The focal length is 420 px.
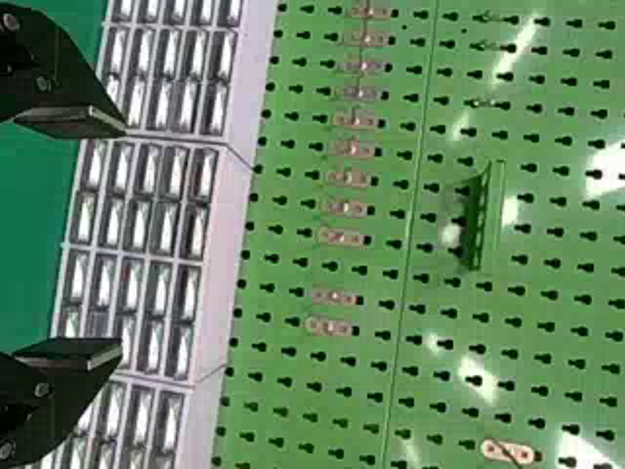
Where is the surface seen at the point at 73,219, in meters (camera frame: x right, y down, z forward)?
(-0.339, -0.021, 0.589)

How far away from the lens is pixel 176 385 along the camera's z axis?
21.80 inches

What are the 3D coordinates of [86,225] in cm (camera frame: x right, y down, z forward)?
(-31.7, -1.2, 58.6)

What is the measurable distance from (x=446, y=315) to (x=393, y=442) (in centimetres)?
21.9

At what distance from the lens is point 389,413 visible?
668 millimetres

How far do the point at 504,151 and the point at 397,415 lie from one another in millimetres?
458

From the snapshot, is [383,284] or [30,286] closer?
[30,286]

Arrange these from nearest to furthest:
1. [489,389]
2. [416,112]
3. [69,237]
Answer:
[69,237] < [489,389] < [416,112]

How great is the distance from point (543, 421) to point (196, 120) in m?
0.69

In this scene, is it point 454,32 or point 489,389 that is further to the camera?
point 454,32

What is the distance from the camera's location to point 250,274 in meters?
0.71

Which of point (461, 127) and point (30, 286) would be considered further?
point (461, 127)

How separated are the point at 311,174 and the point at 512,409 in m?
0.49

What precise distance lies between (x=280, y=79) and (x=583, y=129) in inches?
19.88

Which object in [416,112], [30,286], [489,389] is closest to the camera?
[30,286]

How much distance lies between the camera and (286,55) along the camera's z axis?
74.5 centimetres

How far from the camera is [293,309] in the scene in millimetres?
701

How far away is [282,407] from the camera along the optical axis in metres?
0.69

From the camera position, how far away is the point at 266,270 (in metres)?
0.71

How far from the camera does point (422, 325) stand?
67.6cm

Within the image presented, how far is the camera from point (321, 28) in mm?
742

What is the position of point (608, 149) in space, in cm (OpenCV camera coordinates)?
(46.8, -13.5, 66.9)

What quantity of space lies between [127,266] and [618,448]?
76.7 centimetres
